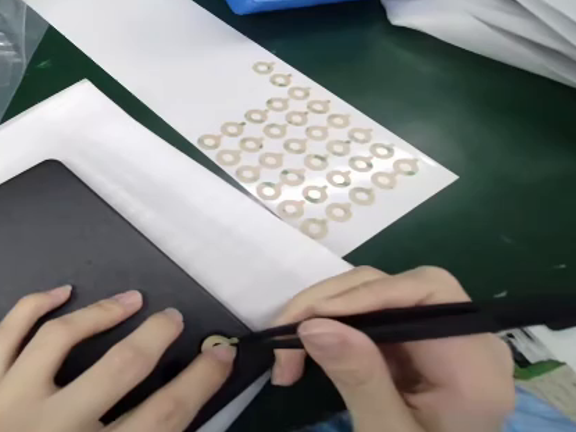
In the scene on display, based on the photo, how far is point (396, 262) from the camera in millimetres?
252

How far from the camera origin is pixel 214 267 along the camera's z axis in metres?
0.204

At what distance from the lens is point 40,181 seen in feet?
0.625

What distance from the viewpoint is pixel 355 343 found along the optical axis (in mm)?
158

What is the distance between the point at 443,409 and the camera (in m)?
0.169

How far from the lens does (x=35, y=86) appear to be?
226 millimetres

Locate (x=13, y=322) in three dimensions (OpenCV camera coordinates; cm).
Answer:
(-10.0, 5.5, 15.1)

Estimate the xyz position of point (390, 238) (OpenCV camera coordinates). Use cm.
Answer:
(4.8, 1.3, 25.7)

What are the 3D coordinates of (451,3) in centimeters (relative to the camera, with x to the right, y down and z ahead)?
(10.4, -18.4, 30.1)

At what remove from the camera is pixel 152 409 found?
150 mm

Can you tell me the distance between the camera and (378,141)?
10.87 inches

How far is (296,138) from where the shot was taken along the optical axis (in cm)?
26.1
